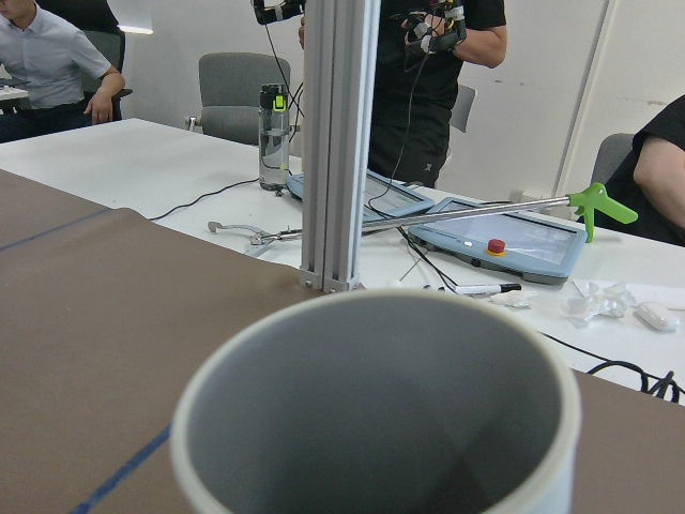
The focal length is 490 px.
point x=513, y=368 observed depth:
12.4 centimeters
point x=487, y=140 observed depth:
231.9 centimeters
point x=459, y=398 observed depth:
14.1 centimeters
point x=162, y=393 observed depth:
43.3 centimeters
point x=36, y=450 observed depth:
37.2 centimeters
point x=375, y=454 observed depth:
15.9 centimeters
